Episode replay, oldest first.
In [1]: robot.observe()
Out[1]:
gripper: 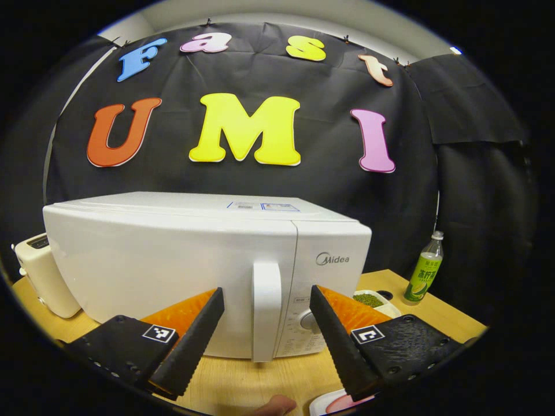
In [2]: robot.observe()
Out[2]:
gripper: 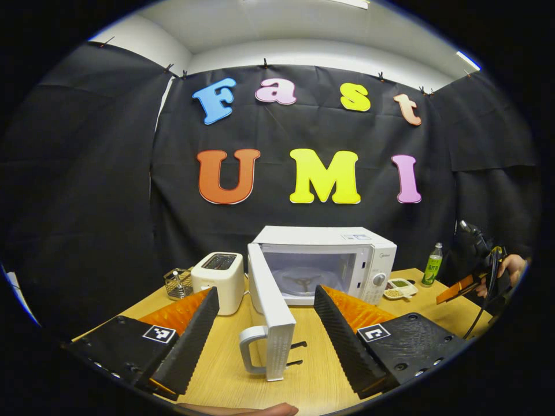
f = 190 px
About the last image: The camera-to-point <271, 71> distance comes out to 807 mm.
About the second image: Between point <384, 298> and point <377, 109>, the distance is 1071 mm.
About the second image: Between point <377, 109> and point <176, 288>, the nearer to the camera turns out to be point <176, 288>.
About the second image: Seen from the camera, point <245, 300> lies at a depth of 507 mm.
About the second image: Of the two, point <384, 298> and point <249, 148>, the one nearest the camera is point <384, 298>.
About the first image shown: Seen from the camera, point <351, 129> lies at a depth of 570 mm.
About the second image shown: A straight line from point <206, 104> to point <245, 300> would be 1054 mm long.
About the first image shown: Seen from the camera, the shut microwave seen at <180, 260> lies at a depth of 121 mm.
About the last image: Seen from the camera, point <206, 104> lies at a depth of 802 mm.
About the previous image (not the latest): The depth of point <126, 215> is 118 mm.
